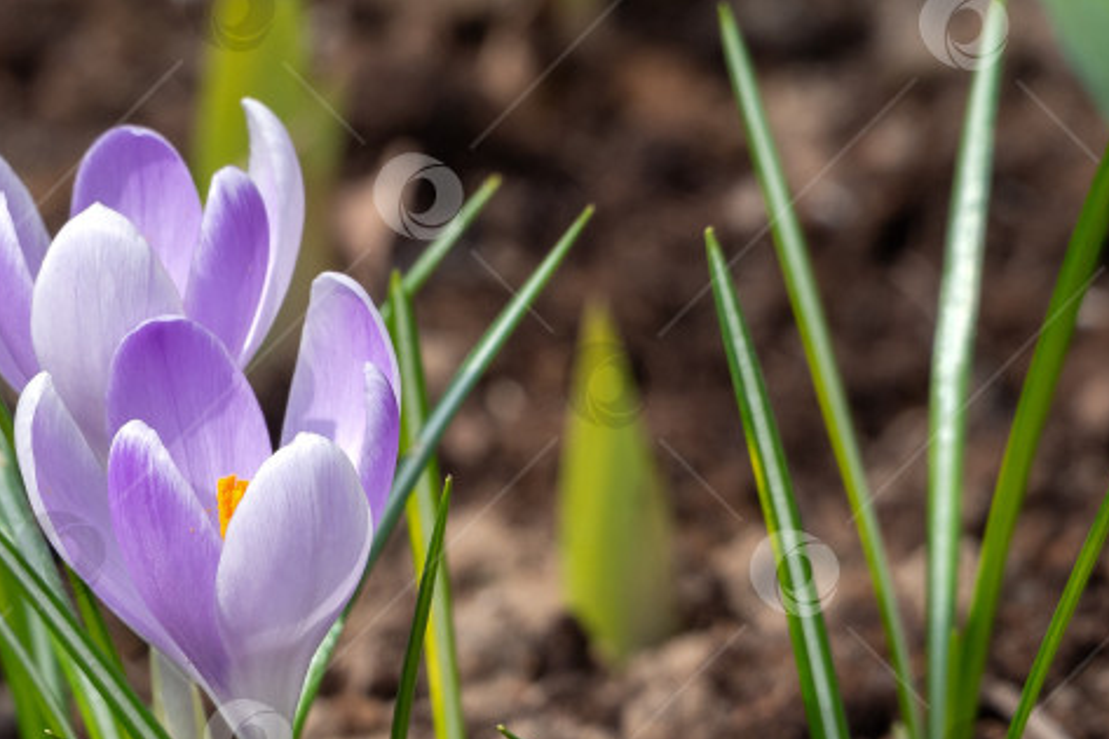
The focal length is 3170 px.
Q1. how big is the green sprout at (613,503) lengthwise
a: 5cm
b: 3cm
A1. a: 5cm

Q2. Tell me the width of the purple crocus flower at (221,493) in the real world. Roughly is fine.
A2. 4cm.

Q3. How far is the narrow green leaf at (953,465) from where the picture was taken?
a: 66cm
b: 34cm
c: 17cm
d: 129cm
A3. b: 34cm

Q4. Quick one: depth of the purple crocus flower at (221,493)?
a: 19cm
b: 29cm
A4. b: 29cm

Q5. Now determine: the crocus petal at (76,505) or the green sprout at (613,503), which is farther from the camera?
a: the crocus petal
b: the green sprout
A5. b: the green sprout

